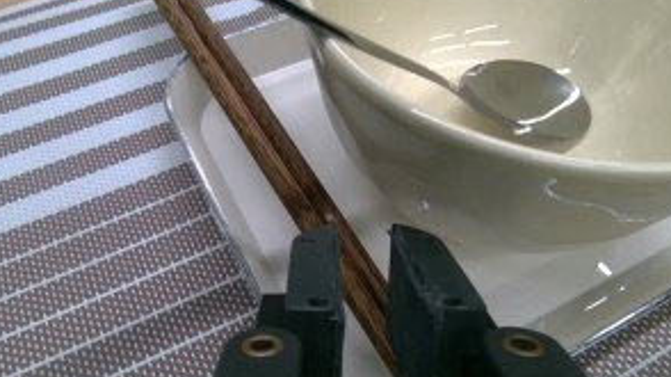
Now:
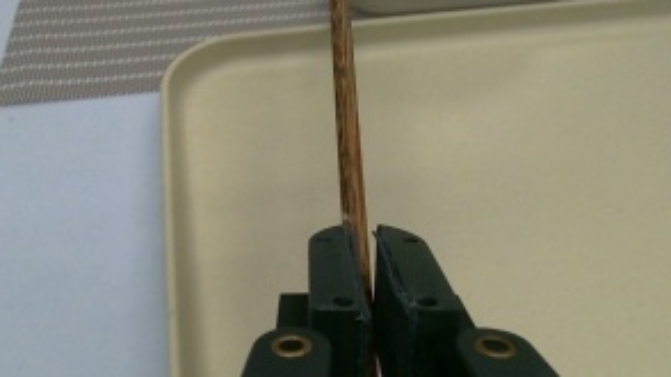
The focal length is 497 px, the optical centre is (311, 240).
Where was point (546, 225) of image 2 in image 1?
out of view
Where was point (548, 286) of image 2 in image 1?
out of view
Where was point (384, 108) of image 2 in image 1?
out of view
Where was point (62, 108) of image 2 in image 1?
out of view
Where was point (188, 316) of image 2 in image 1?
out of view
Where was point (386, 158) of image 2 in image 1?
out of view
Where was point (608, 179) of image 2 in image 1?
out of view
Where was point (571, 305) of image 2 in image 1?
out of view
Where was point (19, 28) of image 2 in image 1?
out of view
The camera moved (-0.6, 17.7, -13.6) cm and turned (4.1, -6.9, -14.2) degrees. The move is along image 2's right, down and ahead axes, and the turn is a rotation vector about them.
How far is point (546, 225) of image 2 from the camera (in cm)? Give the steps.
Match in image 1: out of view, so can't triangulate
Estimated depth ≈ 17.7 cm
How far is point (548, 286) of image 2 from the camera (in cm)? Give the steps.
Match in image 1: out of view, so can't triangulate
Estimated depth ≈ 16.2 cm
